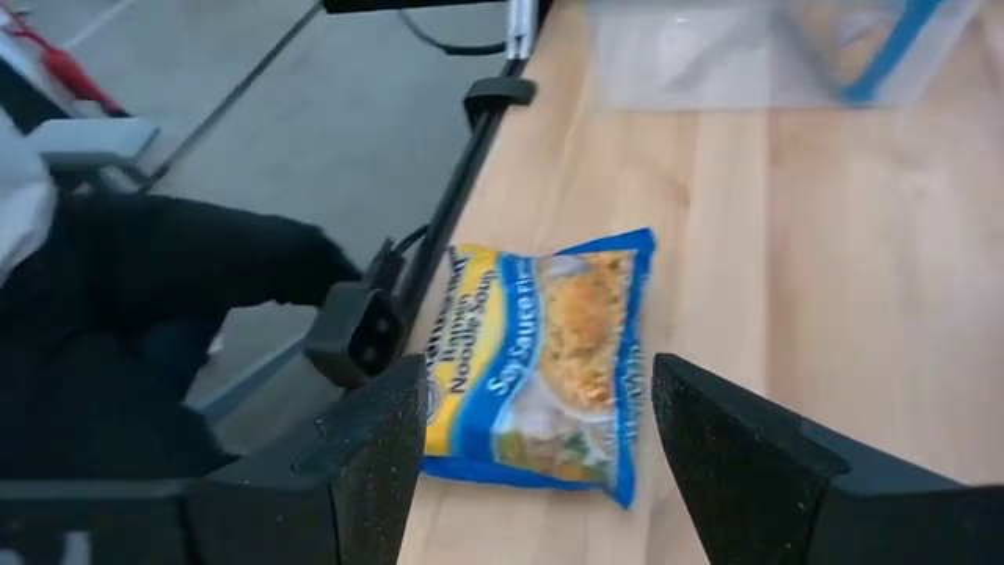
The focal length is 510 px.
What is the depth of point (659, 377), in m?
0.103
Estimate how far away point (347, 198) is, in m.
1.657
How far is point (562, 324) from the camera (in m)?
0.247
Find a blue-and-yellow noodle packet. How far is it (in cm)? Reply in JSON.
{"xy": [535, 363], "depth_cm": 23.6}
